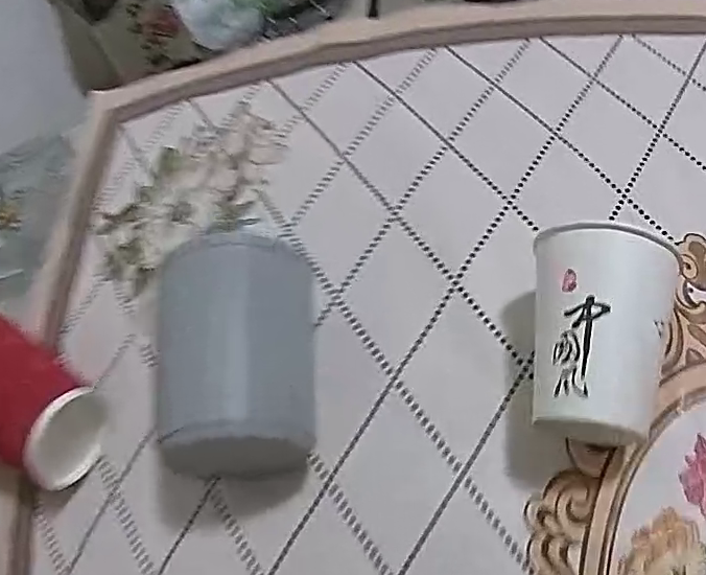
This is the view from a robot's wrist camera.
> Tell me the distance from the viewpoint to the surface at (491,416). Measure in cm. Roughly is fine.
30 centimeters or so.
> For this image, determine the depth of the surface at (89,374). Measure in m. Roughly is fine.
That's 0.39 meters.
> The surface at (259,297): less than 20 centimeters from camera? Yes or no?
No
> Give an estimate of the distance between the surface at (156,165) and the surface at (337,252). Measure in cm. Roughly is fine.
That's roughly 19 centimeters.
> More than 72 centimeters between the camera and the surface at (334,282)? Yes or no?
No
